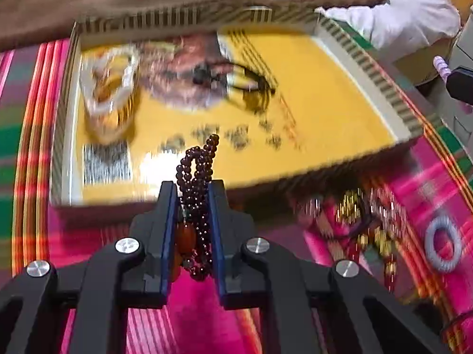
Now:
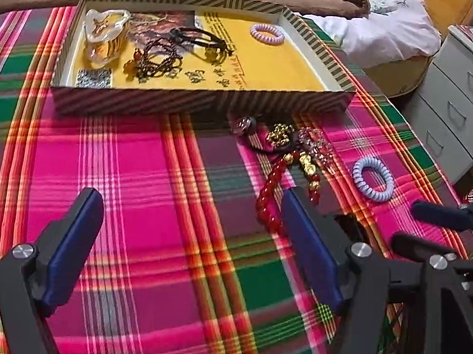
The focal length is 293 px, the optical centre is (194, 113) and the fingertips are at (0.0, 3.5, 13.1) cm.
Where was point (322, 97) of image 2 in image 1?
[394, 150]
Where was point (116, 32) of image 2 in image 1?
[125, 93]
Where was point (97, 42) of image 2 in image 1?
[102, 113]
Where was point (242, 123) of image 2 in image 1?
[309, 208]
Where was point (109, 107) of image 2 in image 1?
[135, 215]
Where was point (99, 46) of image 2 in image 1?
[105, 117]
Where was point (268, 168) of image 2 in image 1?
[342, 260]
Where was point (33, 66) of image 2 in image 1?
[23, 143]
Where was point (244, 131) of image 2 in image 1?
[314, 218]
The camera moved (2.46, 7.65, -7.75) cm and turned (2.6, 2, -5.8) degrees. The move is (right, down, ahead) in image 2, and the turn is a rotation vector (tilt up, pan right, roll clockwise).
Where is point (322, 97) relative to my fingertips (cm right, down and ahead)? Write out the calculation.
Same point in image 1: (394, 150)
Lens distortion: too large to triangulate
Depth by eye ≈ 29.8 cm
Right of the camera ≈ 14.0 cm
Down from the camera ≈ -1.8 cm
From the fingertips = (right, down, depth) − fingertips = (14.0, -1.8, 29.8) − (0.0, 3.5, 13.1) = (14.0, -5.3, 16.7) cm
If I closed now, would that point be between the fingertips? no
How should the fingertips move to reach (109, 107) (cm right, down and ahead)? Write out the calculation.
Same point in image 1: (135, 215)
Lens distortion: small
Corrected for the turn = (135, 215) rotated by (-2.6, -2, 5.8) degrees = (112, 224)
Disparity in y = 224 − 107 = 117 px
Pixels from centre = 224 − 113 = 111 px
Depth = (focal length × move down − pixels from centre × move ahead) ÷ disparity = (293 × 7.65 − 111 × (-7.75)) ÷ 117 = (2241.45 − (-860.25)) ÷ 117 = 3101.7 ÷ 117 = 26.5 cm
Right of the camera ≈ -7.9 cm
Down from the camera ≈ -0.6 cm
From the fingertips = (right, down, depth) − fingertips = (-7.9, -0.6, 26.5) − (0.0, 3.5, 13.1) = (-7.9, -4.1, 13.4) cm
If I closed now, would that point be between the fingertips? no
